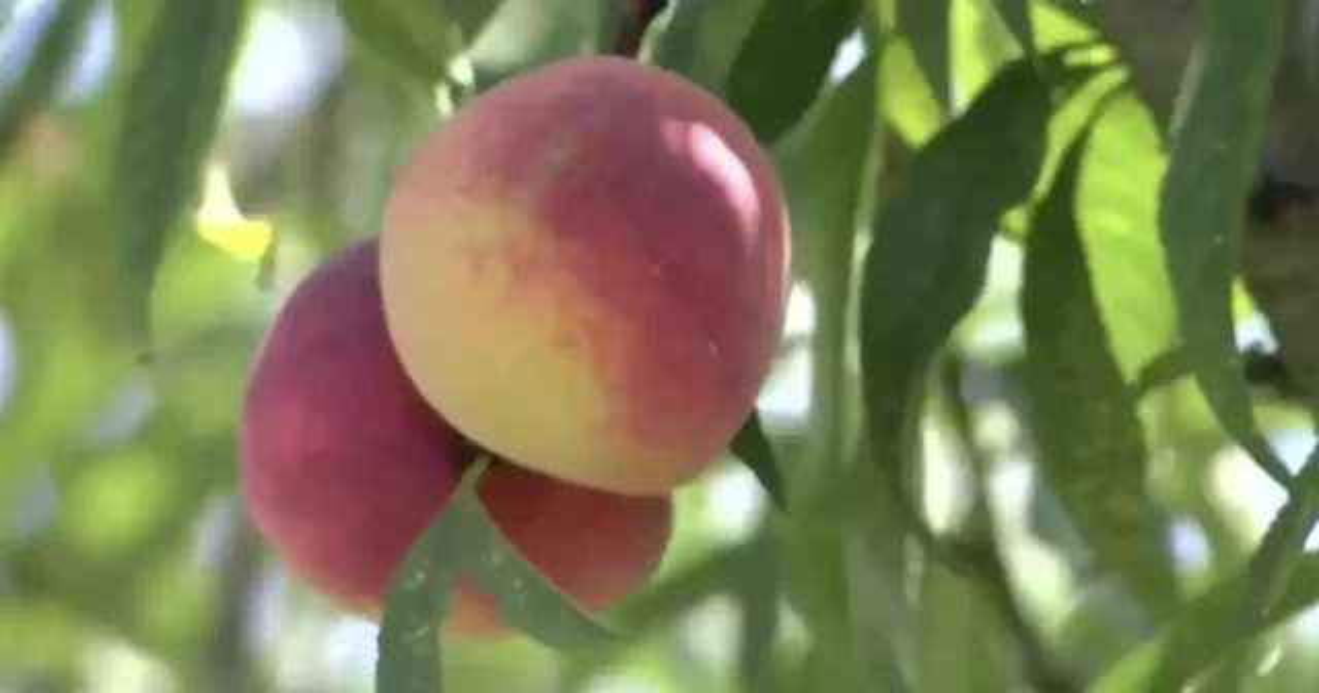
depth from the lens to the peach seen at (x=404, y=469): 495mm.
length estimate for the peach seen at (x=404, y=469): 71mm.
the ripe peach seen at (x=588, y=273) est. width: 66mm.
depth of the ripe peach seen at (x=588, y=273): 460mm.
